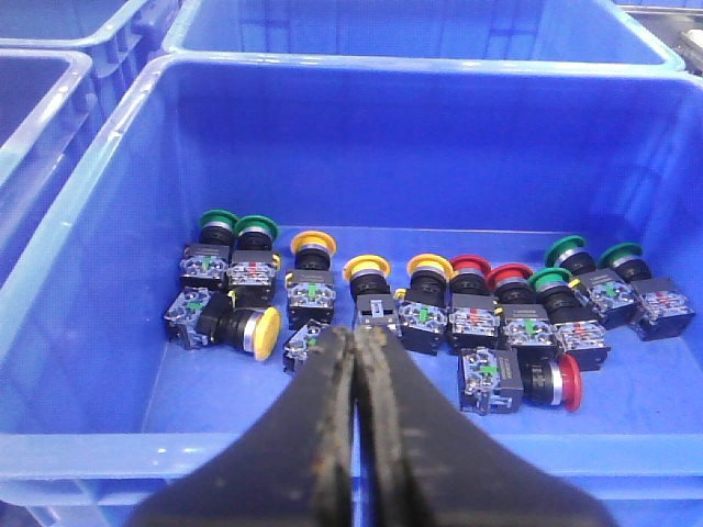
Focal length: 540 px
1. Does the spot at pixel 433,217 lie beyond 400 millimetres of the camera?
Yes.
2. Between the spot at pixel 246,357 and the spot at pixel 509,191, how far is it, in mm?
267 millimetres.
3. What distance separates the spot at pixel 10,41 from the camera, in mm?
403 millimetres.
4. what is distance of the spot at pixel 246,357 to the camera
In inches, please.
15.4 inches.
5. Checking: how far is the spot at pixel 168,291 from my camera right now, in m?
0.398 metres.
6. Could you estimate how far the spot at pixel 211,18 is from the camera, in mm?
524 millimetres.
